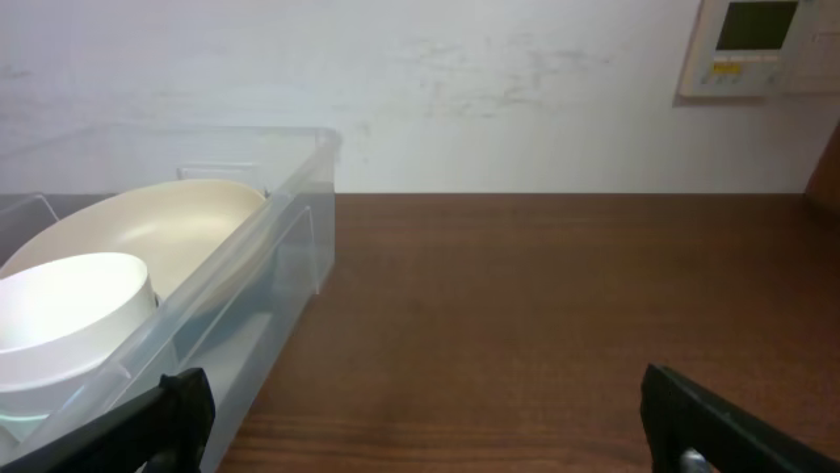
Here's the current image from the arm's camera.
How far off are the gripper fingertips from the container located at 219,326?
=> Approx. 172 millimetres.
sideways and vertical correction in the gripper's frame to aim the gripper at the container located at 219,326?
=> Left: 107 millimetres, down: 69 millimetres.
